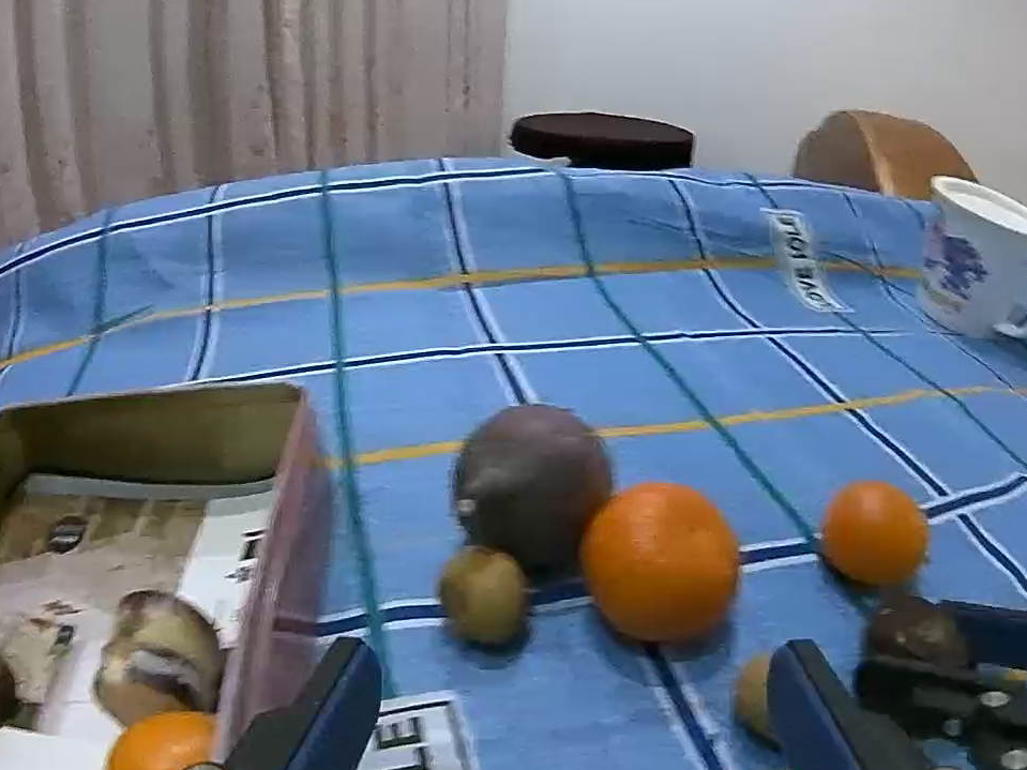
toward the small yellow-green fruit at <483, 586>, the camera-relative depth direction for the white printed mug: closer
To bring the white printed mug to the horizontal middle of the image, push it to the left.
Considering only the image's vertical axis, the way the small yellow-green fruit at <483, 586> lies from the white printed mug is down.
